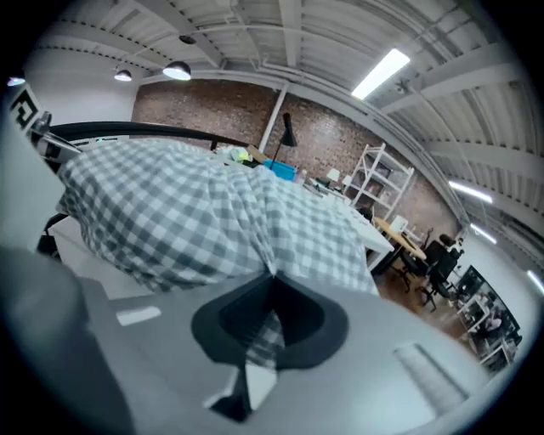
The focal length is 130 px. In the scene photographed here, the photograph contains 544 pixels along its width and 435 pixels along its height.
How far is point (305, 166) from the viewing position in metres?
2.768

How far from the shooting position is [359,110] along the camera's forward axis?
205.3 cm

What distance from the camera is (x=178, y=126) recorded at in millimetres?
2758

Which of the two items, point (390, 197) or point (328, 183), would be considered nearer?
point (328, 183)

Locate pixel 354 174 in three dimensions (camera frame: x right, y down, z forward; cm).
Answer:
(179.7, -83.1, 254.2)

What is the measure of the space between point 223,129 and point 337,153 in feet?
9.036

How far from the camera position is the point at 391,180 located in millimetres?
2478

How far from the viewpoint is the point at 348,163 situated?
2571mm

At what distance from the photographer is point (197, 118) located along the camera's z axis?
8.653 feet

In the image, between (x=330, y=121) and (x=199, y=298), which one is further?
(x=330, y=121)

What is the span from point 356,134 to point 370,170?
949 millimetres

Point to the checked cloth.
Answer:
[213, 221]

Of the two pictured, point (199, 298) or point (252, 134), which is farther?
point (252, 134)

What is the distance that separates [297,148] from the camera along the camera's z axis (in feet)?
8.683

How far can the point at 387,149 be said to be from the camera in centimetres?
226.2

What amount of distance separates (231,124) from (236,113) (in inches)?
11.39

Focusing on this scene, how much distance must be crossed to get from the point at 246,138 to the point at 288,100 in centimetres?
127.7

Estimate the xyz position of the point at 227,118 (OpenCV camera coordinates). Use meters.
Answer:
(-1.114, -2.238, 2.581)
